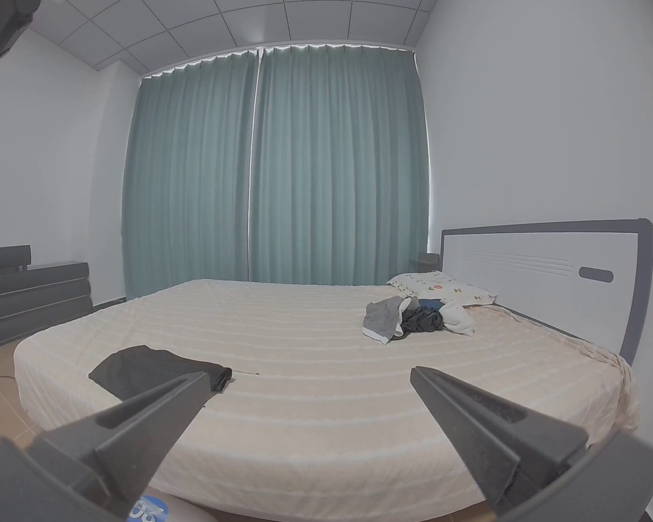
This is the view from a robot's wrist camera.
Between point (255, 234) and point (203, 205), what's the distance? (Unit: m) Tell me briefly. They're about 0.62 m apart.
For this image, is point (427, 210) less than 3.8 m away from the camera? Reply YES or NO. YES
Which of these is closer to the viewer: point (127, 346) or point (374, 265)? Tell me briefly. I'd say point (127, 346).
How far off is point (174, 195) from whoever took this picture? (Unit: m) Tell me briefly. The depth is 1.93 m.
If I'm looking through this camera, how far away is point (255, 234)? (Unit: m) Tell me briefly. About 2.00 m.
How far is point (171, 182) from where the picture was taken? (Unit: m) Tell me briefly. It's about 1.91 m away.
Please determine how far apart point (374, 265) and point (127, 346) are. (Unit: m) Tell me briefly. It's about 1.90 m.
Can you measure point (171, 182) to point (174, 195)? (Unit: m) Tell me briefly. ~0.16 m
